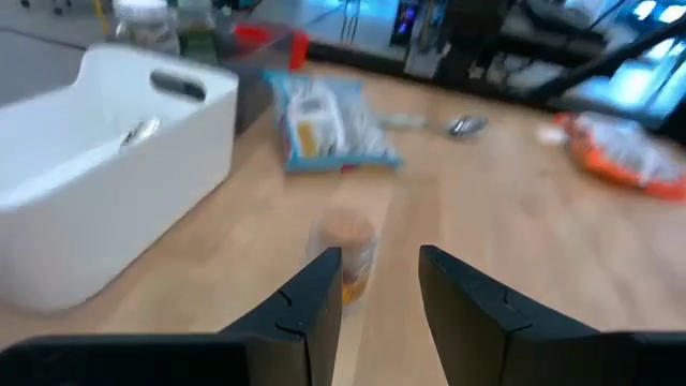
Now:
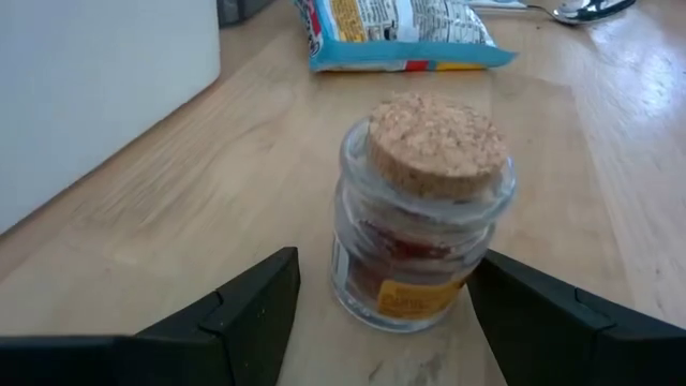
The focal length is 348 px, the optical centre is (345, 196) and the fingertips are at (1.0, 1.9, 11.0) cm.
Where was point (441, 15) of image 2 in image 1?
[362, 137]
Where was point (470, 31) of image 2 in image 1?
[379, 147]
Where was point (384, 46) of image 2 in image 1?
[327, 160]
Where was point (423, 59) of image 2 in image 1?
[352, 164]
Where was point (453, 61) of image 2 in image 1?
[370, 164]
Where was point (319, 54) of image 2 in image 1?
[290, 163]
